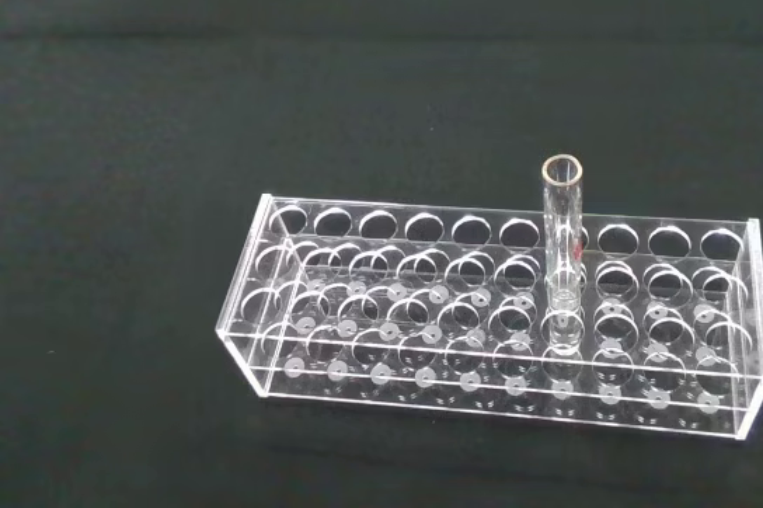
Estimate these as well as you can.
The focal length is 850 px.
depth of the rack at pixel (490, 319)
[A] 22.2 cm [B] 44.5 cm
[B] 44.5 cm
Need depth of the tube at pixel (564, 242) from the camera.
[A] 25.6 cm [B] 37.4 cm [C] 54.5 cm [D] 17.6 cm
[B] 37.4 cm
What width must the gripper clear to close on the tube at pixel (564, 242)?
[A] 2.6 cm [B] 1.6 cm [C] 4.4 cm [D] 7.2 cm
[B] 1.6 cm
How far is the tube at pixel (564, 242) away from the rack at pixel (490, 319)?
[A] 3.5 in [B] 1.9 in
[A] 3.5 in
